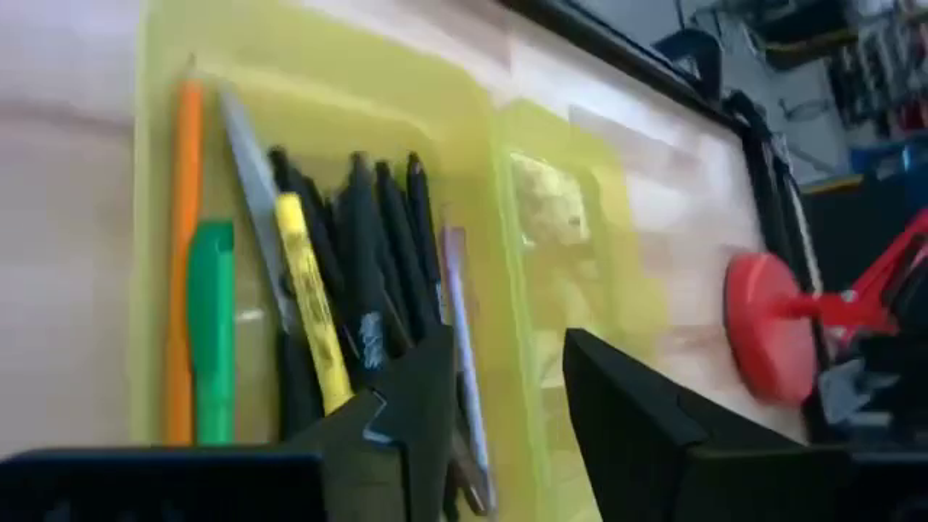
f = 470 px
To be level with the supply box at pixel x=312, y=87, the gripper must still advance 11.1 centimetres.
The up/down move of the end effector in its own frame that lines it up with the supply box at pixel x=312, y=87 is 5.9 centimetres up.
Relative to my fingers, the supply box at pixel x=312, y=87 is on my left.
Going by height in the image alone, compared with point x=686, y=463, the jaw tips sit higher.
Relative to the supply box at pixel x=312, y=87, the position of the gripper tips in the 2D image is lower.
